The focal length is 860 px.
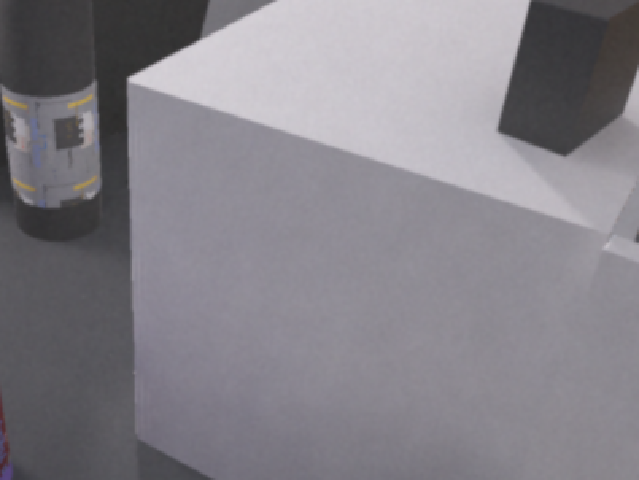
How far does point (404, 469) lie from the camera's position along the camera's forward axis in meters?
0.511

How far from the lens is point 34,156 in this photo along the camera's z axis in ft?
2.555

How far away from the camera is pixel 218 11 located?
4.647 ft

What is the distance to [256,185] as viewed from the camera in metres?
0.465

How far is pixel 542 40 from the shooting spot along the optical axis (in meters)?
0.428

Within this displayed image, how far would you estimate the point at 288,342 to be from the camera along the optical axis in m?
0.508

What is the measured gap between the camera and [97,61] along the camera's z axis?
3.039 feet

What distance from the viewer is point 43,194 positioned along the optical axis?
0.801m
